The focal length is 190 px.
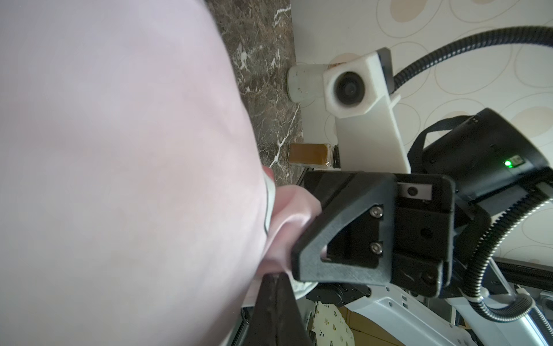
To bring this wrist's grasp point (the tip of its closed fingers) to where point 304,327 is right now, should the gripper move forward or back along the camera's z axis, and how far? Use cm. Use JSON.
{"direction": "back", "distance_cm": 3.3}

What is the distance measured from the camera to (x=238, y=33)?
9.93 inches

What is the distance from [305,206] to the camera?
10.3 centimetres

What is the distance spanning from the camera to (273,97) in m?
0.357

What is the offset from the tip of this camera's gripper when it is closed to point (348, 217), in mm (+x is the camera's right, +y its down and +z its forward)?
(40, -27, 10)

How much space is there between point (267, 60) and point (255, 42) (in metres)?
0.040

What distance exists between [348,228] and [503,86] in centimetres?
48.0

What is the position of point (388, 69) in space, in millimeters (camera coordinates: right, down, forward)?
(75, -63, 127)

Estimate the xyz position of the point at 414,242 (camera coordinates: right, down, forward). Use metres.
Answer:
(0.091, 0.043, 0.127)

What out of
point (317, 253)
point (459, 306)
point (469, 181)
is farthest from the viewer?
point (459, 306)

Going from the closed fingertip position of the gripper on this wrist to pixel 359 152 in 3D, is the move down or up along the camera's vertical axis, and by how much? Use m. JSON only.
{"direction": "up", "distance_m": 0.065}

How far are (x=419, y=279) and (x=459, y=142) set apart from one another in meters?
0.120

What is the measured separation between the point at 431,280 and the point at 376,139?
0.296 ft

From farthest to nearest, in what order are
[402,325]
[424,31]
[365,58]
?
[424,31] → [402,325] → [365,58]

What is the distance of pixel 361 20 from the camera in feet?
1.316

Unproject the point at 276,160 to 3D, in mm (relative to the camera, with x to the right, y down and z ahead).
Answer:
(2, -21, 380)

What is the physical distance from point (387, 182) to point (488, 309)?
0.206m

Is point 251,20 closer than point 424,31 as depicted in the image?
Yes

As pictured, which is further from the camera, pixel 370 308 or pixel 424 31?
pixel 424 31

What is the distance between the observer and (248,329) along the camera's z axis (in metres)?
0.061

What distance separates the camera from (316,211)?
0.106 meters

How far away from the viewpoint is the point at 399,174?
5.41 inches

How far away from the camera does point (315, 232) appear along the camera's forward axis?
0.095m

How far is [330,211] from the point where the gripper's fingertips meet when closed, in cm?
4.4

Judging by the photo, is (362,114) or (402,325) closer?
(362,114)

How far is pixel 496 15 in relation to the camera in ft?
1.088
